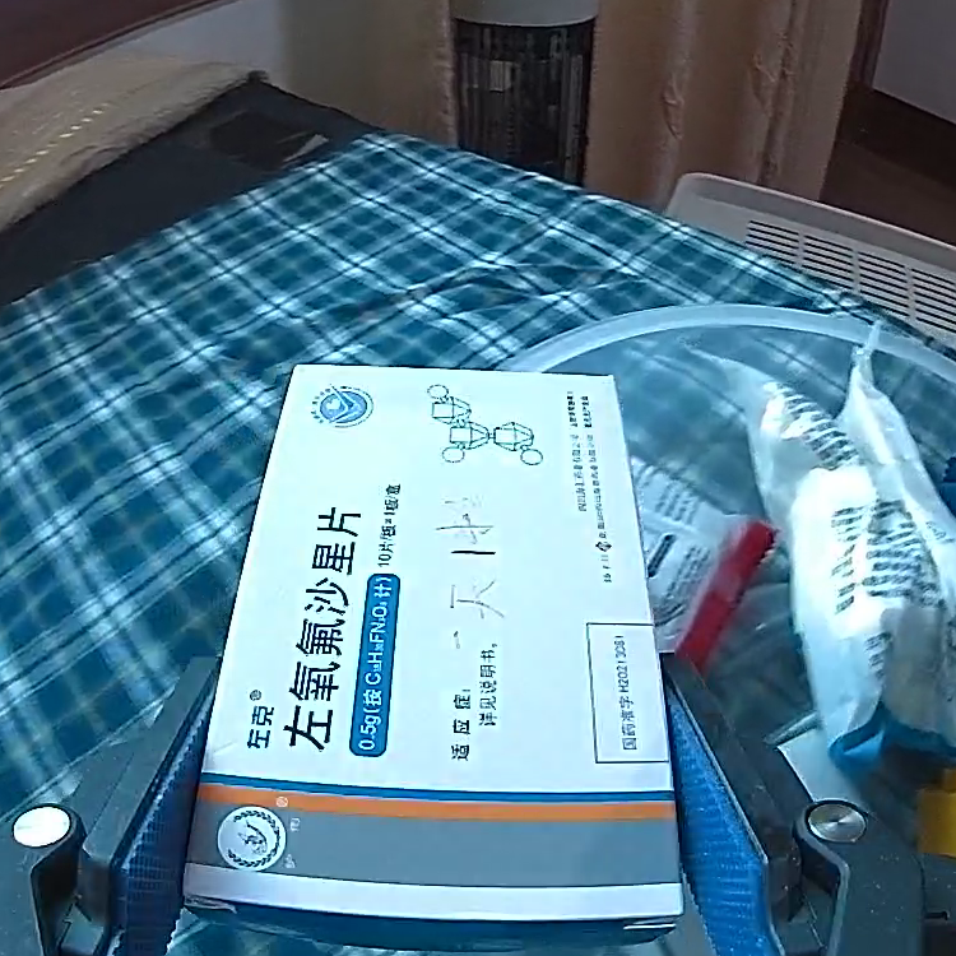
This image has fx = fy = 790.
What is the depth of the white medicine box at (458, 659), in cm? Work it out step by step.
Real span ≈ 6.3 cm
Opposite edges: (222, 650), (661, 668)
Apparent span = √((661 − 222)² + (668 − 650)²) = 439 px
Distance = focal length × real span ÷ apparent span = 790 × 6.3 ÷ 439 = 11.3 cm
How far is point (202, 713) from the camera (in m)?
0.100
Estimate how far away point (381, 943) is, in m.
0.095
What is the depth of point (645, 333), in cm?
23.1
